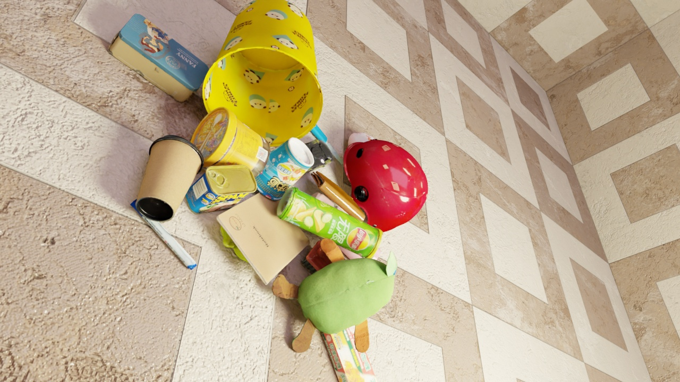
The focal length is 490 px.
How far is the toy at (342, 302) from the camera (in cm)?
92.5
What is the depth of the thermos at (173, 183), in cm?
80.7
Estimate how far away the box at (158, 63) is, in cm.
94.6
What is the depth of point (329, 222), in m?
0.96
